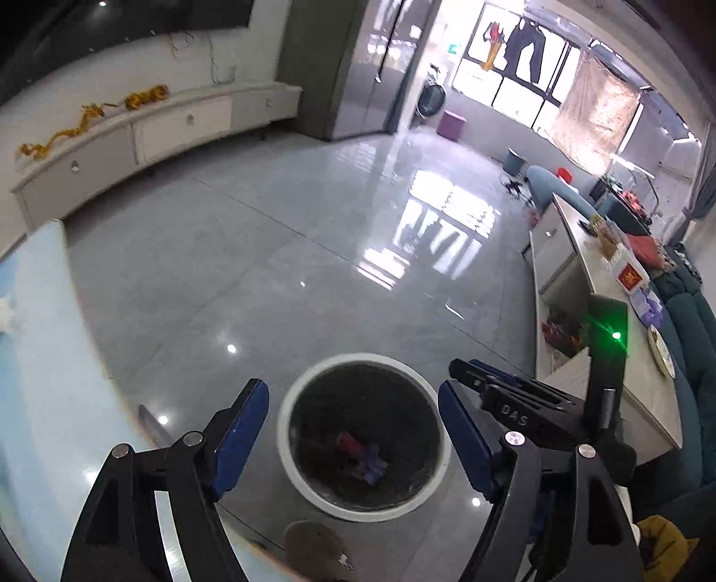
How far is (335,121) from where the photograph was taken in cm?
151.0

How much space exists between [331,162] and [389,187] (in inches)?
14.70

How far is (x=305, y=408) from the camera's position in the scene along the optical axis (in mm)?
398

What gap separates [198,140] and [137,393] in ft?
4.18

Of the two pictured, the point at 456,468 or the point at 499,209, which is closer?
the point at 456,468

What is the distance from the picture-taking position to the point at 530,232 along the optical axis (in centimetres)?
123.9

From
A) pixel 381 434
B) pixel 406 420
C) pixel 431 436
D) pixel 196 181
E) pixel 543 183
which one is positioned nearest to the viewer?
pixel 431 436

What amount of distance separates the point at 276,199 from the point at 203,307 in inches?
23.93

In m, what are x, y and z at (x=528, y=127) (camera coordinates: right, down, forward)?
(2.195, -2.299, 2.349)

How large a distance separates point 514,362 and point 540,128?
345.0cm

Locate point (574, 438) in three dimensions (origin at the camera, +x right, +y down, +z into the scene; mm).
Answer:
(123, 71, 104)

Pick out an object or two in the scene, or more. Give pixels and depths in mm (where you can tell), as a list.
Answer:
- worktop (40,358)
- white-rimmed bin (363,437): 513 mm

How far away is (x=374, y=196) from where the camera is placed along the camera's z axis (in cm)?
127.7

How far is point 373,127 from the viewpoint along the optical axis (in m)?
1.94

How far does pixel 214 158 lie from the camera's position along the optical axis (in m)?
1.23

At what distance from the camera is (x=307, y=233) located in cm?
97.2

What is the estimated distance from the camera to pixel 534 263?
1.04 metres

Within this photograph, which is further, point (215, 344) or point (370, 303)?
point (370, 303)
